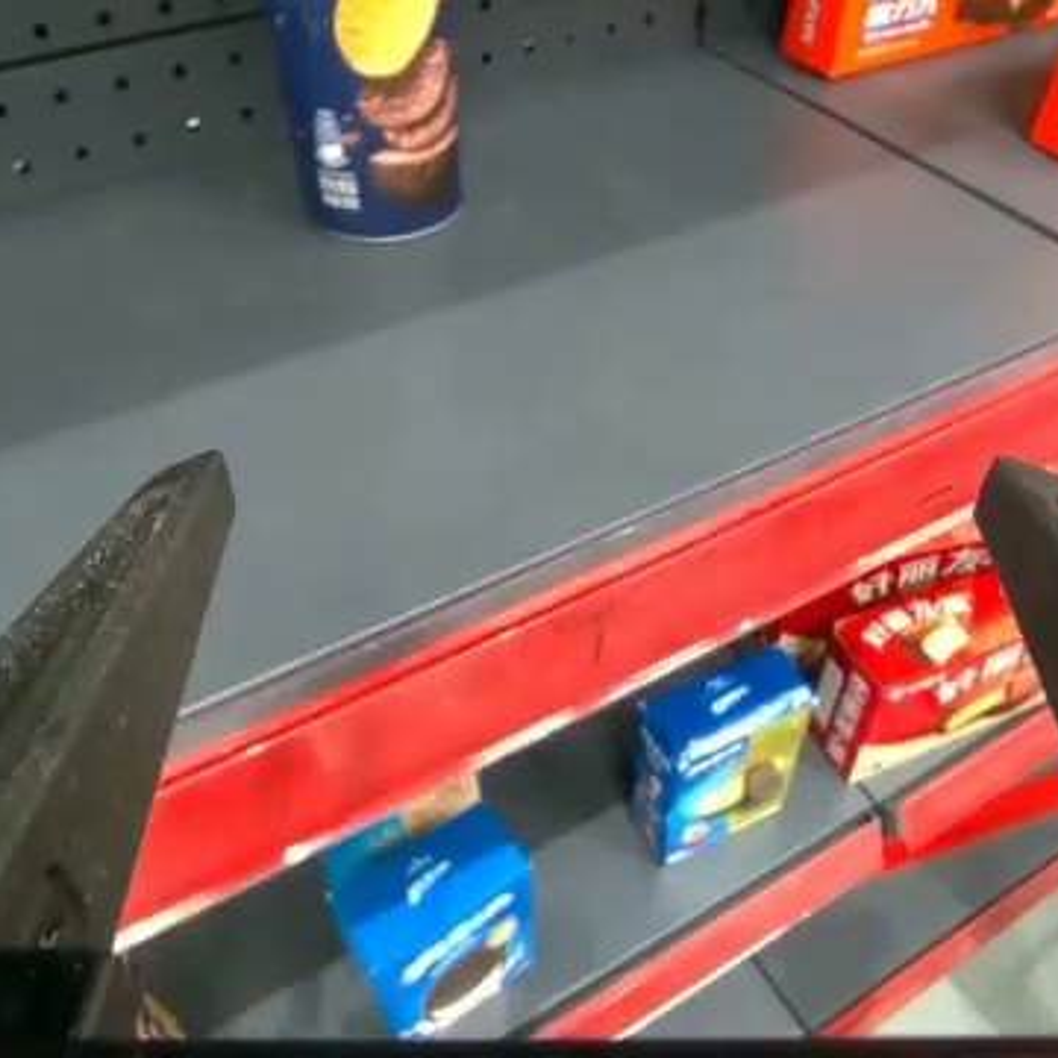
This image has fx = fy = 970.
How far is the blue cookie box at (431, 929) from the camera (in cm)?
48.0
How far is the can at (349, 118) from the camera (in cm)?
36.7
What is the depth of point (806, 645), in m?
0.662
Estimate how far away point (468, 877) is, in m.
0.496
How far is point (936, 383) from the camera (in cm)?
32.3
